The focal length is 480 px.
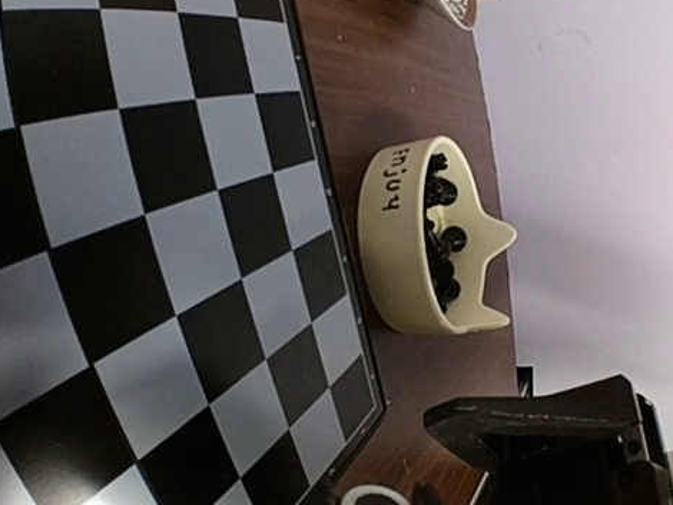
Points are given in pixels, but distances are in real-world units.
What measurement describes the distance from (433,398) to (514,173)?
0.388 metres

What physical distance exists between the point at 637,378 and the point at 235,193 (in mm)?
643

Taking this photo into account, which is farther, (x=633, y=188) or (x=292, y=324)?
(x=633, y=188)

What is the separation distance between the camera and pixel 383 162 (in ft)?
0.923

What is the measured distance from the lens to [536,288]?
629 millimetres

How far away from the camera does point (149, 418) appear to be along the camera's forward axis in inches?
5.00

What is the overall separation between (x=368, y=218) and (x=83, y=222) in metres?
0.174

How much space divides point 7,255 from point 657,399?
73.3cm

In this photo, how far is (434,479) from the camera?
0.341 m

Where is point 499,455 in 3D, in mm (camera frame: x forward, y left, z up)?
(161, -60, -76)

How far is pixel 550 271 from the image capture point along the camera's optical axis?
2.017ft

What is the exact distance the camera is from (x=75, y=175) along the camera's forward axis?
114 millimetres

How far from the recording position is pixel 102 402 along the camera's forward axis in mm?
115

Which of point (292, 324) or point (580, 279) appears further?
point (580, 279)

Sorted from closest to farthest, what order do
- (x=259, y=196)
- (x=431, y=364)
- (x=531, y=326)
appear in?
(x=259, y=196) → (x=431, y=364) → (x=531, y=326)

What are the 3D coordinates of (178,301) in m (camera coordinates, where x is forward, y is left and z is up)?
(0.141, 0.048, -0.015)

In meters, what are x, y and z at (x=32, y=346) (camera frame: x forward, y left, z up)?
(0.100, 0.074, -0.022)

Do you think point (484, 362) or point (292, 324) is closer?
point (292, 324)

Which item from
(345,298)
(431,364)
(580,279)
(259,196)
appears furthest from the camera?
(580,279)

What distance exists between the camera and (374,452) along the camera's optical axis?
0.266 meters

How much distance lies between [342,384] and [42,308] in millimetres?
142

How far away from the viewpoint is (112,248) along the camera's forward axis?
122mm

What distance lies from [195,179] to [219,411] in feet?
0.249
